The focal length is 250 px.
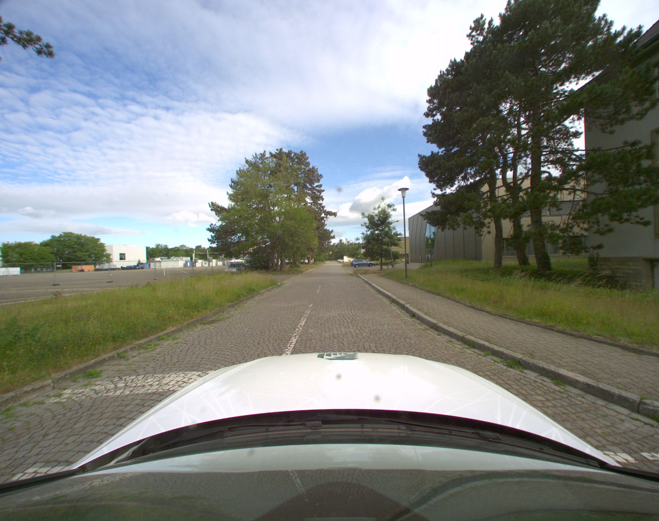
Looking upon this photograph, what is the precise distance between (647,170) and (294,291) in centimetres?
1705

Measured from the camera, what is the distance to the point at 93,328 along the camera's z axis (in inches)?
190

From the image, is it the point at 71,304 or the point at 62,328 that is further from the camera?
the point at 71,304

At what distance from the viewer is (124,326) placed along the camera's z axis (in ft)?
17.8

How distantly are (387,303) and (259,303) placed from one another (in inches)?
194

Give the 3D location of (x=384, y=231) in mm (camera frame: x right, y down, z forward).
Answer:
(5067, -2738, 25020)

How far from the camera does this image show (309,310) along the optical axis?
295 inches

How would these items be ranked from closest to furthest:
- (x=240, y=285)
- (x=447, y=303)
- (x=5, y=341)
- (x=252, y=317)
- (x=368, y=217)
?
(x=5, y=341)
(x=252, y=317)
(x=447, y=303)
(x=240, y=285)
(x=368, y=217)

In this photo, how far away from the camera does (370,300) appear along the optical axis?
9.43 metres

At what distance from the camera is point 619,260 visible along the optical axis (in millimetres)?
14816

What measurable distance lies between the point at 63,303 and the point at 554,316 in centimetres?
1367

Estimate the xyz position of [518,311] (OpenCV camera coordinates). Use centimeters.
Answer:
(429, 121, 573)

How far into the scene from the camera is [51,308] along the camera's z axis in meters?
7.29

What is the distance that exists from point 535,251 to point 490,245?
520 inches

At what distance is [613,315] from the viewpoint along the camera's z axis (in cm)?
458

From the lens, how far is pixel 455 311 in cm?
660

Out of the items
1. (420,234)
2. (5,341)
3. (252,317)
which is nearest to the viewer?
(5,341)

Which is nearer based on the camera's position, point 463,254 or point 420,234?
point 463,254

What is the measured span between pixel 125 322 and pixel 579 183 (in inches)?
711

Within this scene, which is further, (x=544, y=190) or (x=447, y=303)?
(x=544, y=190)

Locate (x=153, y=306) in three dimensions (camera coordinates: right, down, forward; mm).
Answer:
(-5802, 1490, 7904)

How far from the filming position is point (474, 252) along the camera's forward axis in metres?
30.2

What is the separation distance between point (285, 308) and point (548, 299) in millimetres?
6858
